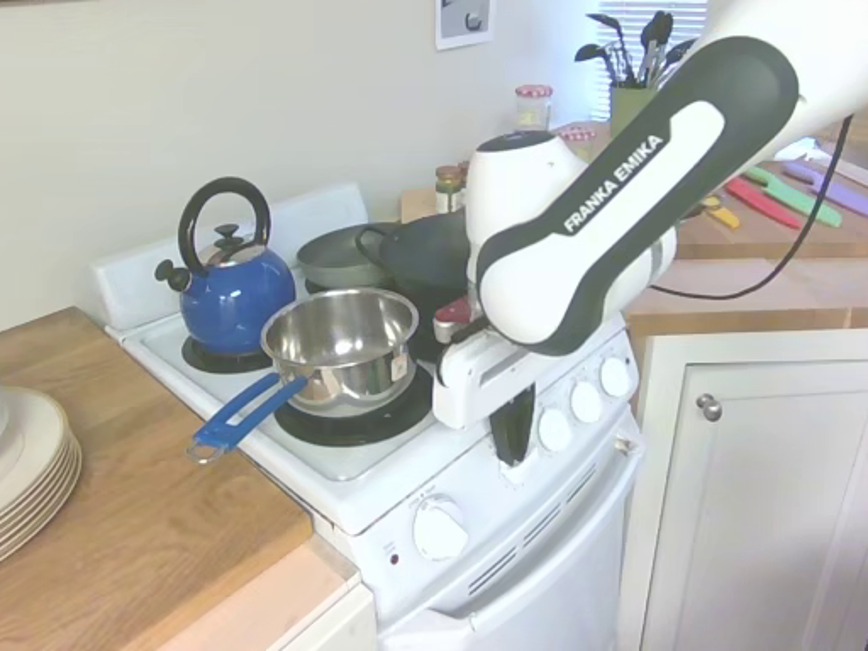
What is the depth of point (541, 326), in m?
0.457
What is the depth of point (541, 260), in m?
0.446
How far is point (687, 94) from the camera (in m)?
0.370
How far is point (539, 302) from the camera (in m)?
0.450
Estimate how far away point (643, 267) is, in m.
0.489
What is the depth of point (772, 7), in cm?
35.4
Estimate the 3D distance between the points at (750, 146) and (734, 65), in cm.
4.4
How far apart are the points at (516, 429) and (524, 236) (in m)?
0.299
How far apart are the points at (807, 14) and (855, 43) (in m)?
0.027
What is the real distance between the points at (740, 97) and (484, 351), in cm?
31.2
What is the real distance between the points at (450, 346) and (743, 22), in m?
0.338
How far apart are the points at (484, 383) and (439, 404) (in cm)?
4.4
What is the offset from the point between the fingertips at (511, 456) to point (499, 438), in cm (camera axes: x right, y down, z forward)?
-1.6, -2.5, -1.8
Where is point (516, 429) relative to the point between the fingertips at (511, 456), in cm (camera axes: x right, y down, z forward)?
-0.1, -3.7, -3.1
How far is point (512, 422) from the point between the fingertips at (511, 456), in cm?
6.1
